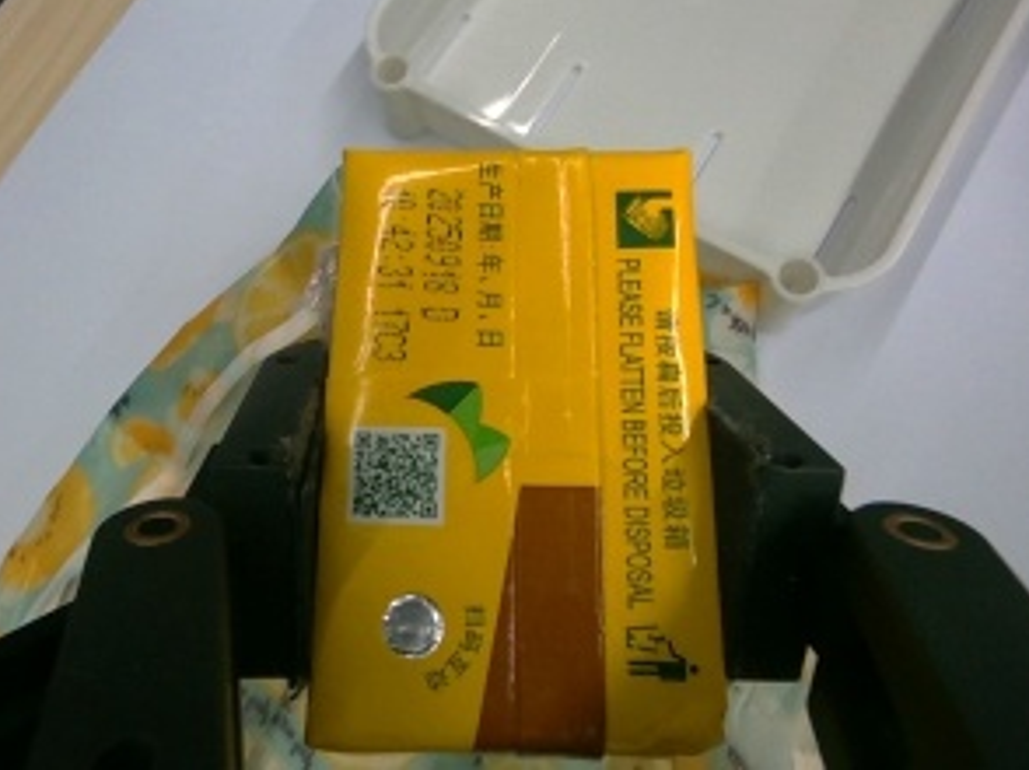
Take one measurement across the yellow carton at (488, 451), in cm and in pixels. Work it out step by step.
Actual size ≈ 4.1 cm
Endpoints: (327, 449), (705, 454)
Apparent size = √((705 − 327)² + (454 − 449)²) = 378 px
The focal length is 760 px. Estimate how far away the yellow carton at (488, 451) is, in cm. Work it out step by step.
Distance = focal length × actual size / apparent size = 760 × 4.1 / 378 = 8.2 cm
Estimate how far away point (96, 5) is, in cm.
38.7
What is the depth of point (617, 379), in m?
0.085
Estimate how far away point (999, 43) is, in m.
0.255
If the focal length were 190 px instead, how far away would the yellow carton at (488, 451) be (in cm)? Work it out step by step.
Distance = focal length × actual size / apparent size = 190 × 4.1 / 378 = 2.1 cm
